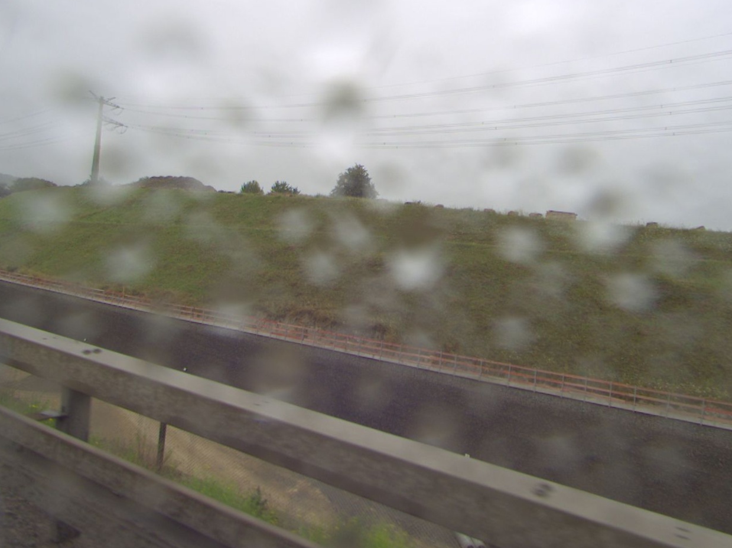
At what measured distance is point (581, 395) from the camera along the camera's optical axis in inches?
1442

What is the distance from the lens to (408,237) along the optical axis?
6740cm

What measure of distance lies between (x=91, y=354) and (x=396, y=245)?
3724cm

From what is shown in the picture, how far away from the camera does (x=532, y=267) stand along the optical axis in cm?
5243

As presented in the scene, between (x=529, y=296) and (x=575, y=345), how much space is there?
746 centimetres

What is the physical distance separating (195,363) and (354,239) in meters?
21.8

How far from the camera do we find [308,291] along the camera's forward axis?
58886mm

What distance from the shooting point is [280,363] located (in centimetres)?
5047

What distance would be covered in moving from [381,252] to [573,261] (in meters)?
19.5

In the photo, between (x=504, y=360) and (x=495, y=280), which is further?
(x=495, y=280)

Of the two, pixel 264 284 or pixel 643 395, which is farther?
pixel 264 284

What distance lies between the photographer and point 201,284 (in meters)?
66.8

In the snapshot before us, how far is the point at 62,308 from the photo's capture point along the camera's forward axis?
7358 cm

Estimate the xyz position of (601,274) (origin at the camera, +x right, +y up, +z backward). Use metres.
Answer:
(19.75, 0.01, -49.42)

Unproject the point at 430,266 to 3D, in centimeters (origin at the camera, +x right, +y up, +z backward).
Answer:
(625, 74, -5681)

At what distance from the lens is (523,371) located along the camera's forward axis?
137 ft

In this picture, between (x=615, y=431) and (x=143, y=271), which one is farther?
(x=143, y=271)

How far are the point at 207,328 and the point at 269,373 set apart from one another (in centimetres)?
954

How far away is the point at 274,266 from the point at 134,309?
16.1 meters

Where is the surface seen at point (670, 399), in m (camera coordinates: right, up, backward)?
(18.69, -7.39, -36.29)

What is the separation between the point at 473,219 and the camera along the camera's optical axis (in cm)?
6690

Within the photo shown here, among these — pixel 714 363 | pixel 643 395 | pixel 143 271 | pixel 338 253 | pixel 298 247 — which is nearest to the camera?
pixel 643 395

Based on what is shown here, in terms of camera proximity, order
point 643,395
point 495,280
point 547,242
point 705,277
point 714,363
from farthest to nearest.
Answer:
point 547,242
point 495,280
point 705,277
point 714,363
point 643,395
